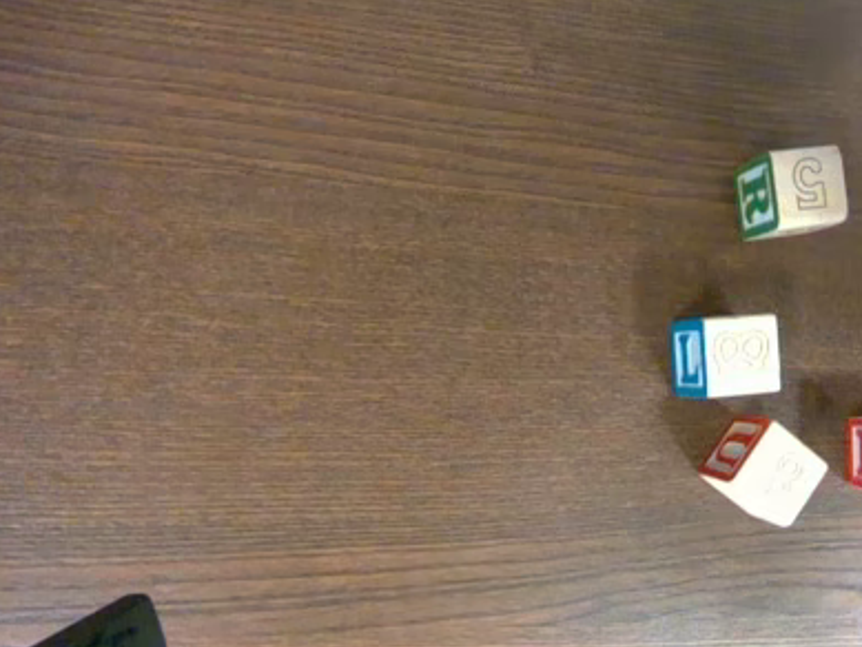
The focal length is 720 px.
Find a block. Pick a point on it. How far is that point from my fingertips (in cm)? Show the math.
Where the fingertips would meet: pixel (515, 630), depth ≈ 9.5 cm
Block: pixel (765, 470), depth ≈ 27.4 cm
Forward = object depth - fingertip depth = 27.4 - 9.5 = 17.9 cm
Right of the fingertips ≈ 9.3 cm
Down from the fingertips ≈ 0.2 cm
Distance = √(forward² + right² + down²) = √(17.9² + 9.3² + 0.2²) = 20.2 cm
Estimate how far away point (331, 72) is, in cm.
27.0
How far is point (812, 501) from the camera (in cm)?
31.2
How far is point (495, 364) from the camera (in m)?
0.283
